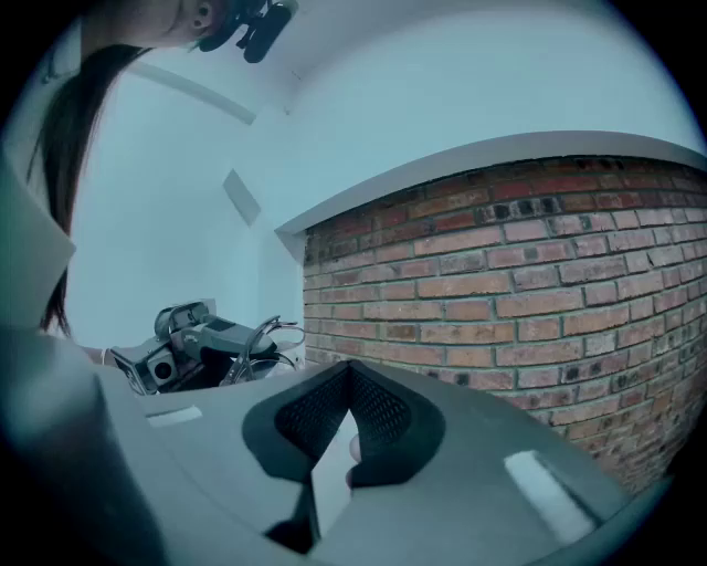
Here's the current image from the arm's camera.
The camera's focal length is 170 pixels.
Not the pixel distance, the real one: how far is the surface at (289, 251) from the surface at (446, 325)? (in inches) 25.6
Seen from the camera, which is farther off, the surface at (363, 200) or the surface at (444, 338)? surface at (363, 200)
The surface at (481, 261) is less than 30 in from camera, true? yes
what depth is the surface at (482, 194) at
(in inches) 14.2
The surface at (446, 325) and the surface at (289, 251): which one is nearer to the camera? surface at (446, 325)
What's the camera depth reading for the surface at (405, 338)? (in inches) 17.5
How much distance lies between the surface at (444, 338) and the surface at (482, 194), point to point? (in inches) 16.0
